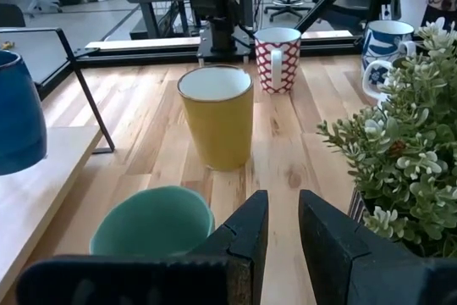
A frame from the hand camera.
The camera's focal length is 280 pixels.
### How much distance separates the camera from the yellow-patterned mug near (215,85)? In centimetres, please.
The yellow-patterned mug near (215,85) sits about 35.4 centimetres away.

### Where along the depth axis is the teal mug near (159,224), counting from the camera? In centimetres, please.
Estimated at 24.4 centimetres.

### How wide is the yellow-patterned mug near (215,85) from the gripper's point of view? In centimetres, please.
Maybe 8.2 centimetres.

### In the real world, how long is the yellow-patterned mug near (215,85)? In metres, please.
0.139 metres, roughly.

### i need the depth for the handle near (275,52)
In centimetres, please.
Roughly 46.2 centimetres.

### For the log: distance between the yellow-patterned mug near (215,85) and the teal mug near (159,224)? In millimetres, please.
approx 190 millimetres

